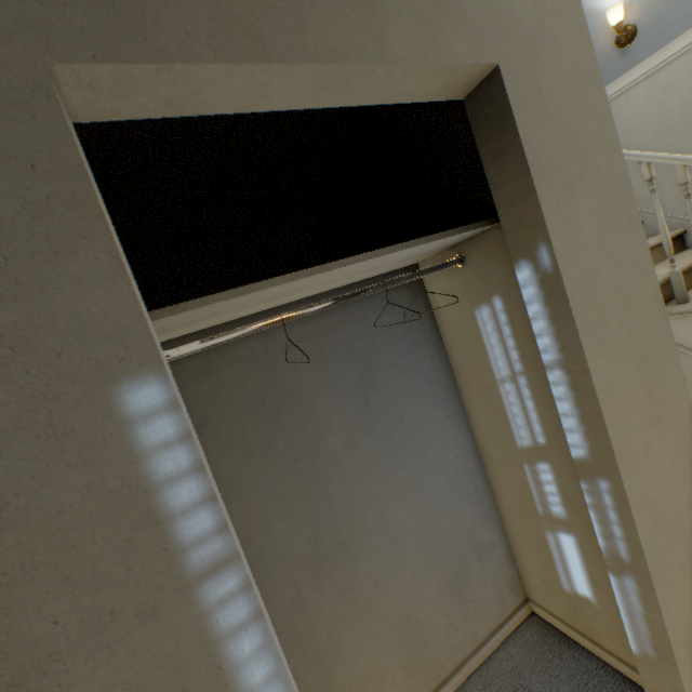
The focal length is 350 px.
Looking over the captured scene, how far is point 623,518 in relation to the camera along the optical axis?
95 centimetres

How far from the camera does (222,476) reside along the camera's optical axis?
1.16 meters

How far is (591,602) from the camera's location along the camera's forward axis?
136 cm

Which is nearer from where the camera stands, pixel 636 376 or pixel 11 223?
pixel 11 223

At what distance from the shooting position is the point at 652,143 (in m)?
2.79

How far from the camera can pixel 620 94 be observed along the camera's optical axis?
113 inches

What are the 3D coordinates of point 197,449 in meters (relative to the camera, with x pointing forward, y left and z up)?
(0.50, 0.22, -0.15)

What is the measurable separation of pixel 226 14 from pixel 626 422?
1.27 m

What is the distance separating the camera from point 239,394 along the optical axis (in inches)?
47.4

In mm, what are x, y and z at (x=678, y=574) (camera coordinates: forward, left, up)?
(994, -955, -657)

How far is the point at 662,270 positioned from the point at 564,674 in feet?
7.73

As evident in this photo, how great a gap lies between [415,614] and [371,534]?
1.35 feet

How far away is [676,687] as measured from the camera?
984 mm

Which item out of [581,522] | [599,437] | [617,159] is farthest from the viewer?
[581,522]

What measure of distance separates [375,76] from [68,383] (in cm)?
79

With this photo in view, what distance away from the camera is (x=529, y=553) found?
5.16 ft

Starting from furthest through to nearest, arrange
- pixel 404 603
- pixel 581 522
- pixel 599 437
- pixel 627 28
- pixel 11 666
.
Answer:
pixel 627 28
pixel 404 603
pixel 581 522
pixel 599 437
pixel 11 666

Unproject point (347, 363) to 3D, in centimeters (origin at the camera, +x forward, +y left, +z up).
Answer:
(138, -1, -7)

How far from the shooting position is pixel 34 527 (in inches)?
16.6

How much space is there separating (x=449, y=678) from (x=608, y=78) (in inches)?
169

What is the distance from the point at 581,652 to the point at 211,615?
5.81 ft

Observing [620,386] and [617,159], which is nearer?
[620,386]

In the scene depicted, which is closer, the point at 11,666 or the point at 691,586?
the point at 11,666
